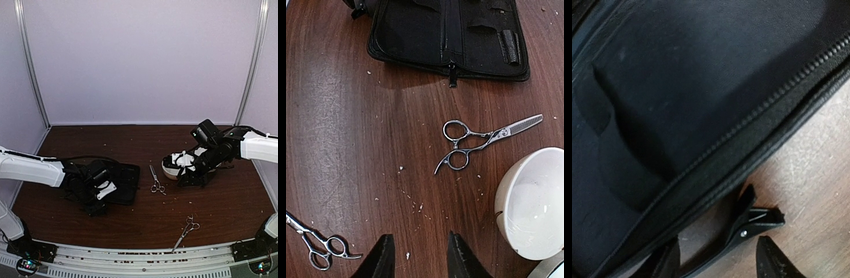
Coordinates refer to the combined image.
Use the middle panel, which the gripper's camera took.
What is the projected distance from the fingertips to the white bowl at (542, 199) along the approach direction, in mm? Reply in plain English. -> 94 mm forward.
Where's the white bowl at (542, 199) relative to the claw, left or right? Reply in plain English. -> Going by the photo, right.
